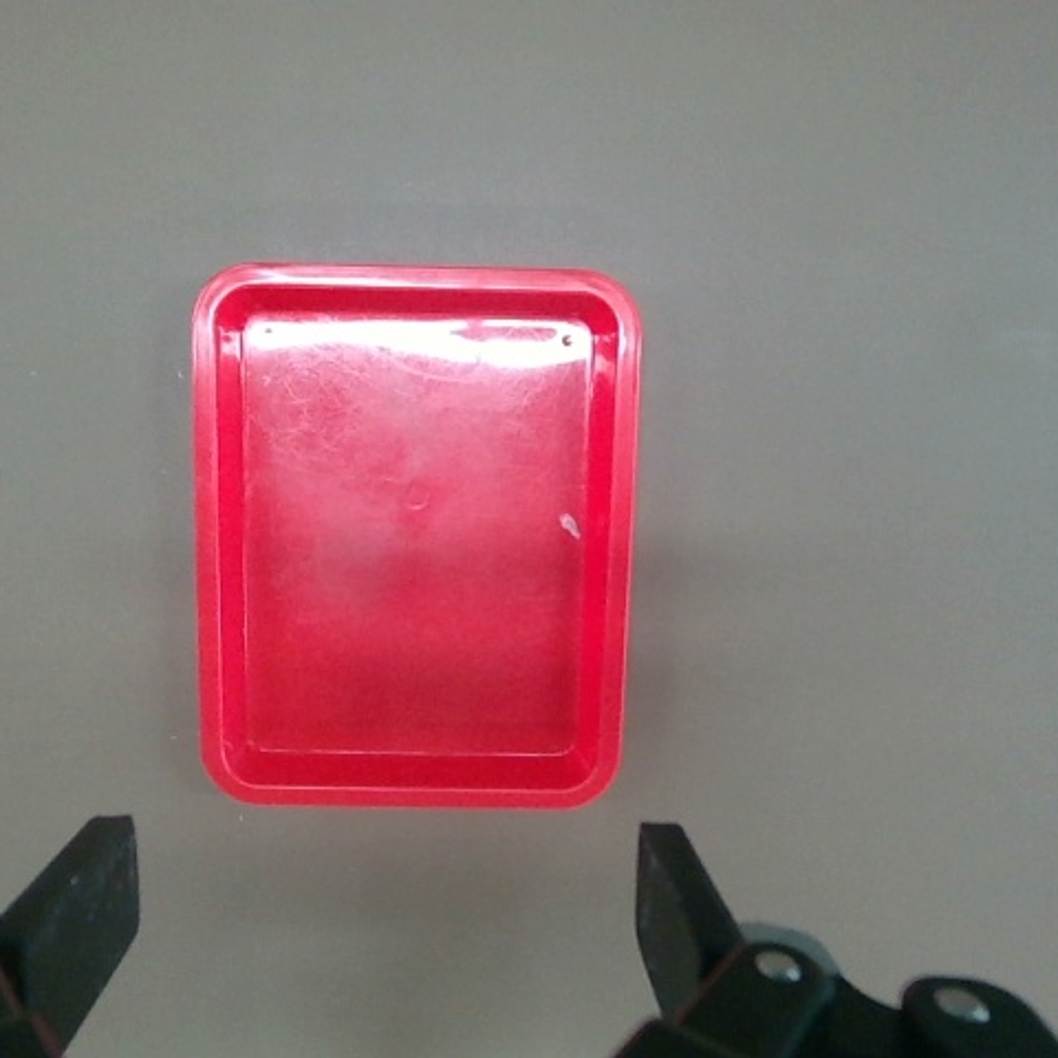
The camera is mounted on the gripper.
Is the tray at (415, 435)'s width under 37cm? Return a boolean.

True

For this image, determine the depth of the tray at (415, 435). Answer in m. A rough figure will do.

Approx. 0.54m

